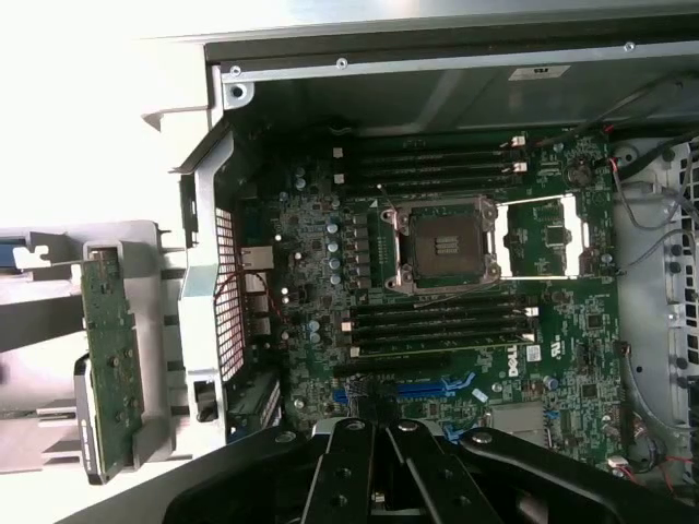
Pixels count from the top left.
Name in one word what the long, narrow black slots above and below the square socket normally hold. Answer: Memory
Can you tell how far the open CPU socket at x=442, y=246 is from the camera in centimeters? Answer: 35.1 cm
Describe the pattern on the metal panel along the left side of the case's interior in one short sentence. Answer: It has a grid of small perforations.
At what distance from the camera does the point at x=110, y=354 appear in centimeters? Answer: 30.8 cm
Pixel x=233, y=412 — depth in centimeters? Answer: 24.6 cm
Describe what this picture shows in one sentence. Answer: A gripper reaches into an open desktop computer case with a green circuit board inside, while a separate green card lies to the left of the case.
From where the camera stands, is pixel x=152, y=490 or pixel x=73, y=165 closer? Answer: Pixel x=152, y=490
